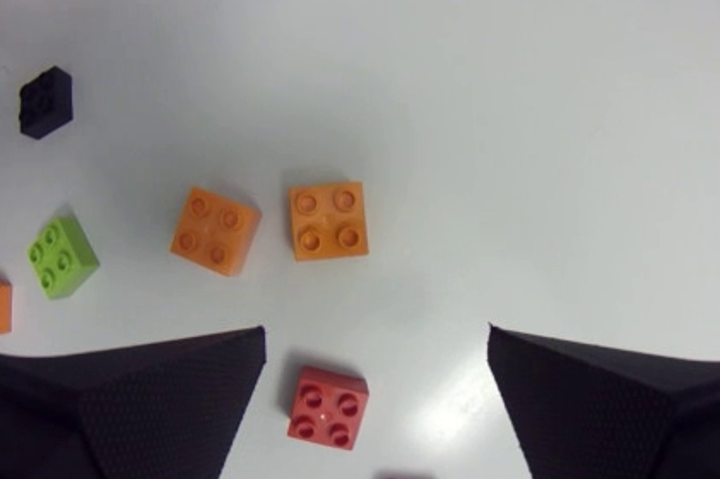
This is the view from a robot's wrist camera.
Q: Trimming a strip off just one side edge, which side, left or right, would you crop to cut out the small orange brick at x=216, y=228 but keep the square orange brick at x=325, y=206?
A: Left
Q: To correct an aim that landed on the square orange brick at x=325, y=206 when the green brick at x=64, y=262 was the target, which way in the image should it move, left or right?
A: Left
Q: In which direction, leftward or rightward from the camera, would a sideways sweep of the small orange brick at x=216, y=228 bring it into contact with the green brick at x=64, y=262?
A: Leftward
